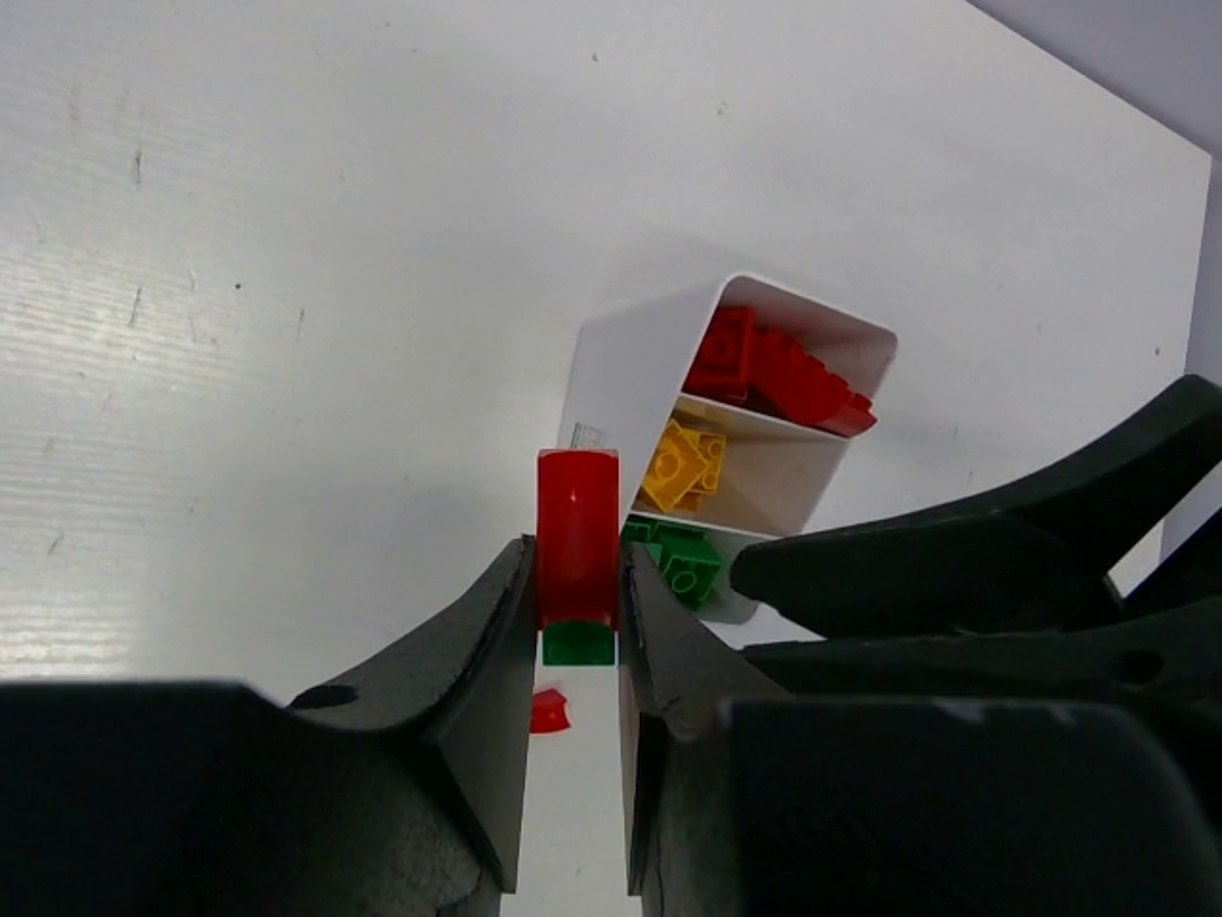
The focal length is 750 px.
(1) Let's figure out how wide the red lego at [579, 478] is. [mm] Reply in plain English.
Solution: Width-wise, the red lego at [579, 478] comes in at 15 mm.
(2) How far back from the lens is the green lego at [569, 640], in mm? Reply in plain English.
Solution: The green lego at [569, 640] is at a depth of 142 mm.
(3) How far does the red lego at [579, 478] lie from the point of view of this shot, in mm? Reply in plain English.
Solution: The red lego at [579, 478] has a depth from the camera of 144 mm.
